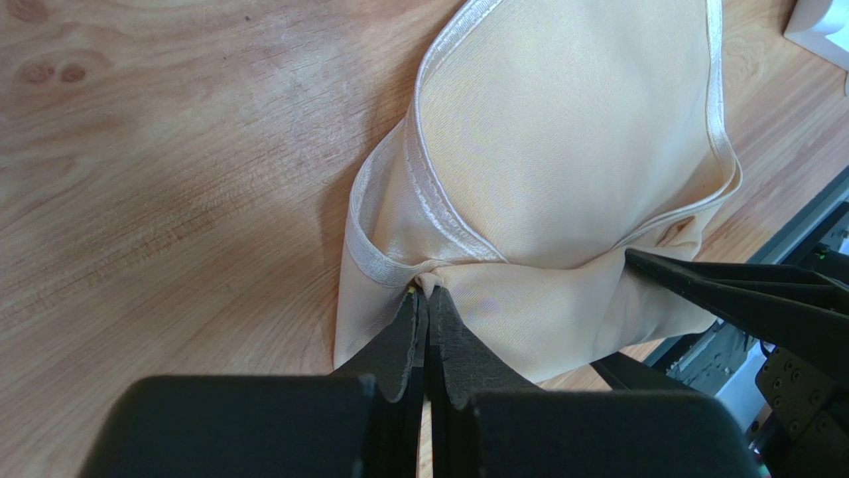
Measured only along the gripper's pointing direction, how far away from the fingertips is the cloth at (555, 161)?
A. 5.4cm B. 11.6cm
A
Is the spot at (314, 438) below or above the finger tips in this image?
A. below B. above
A
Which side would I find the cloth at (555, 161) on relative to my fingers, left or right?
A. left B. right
B
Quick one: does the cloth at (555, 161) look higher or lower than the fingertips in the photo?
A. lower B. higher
B
